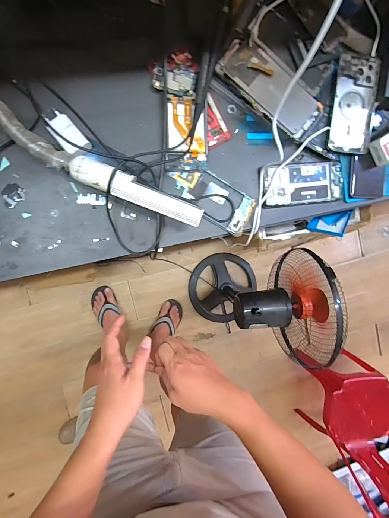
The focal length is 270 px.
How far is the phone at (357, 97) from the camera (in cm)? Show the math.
Opposite edges: (360, 55), (347, 154)
Actual span across the line of sight ~ 17.5 cm
Apparent span = sqrt((360 - 347)**2 + (154 - 55)**2) = 100 px
Depth = focal length * actual span / apparent span = 270 * 17.5 / 100 = 47.2 cm
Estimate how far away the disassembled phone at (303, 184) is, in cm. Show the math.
Opposite edges: (263, 187), (341, 179)
Actual span across the line of sight ~ 14.2 cm
Apparent span = sqrt((341 - 263)**2 + (187 - 179)**2) = 78 px
Depth = focal length * actual span / apparent span = 270 * 14.2 / 78 = 49.2 cm
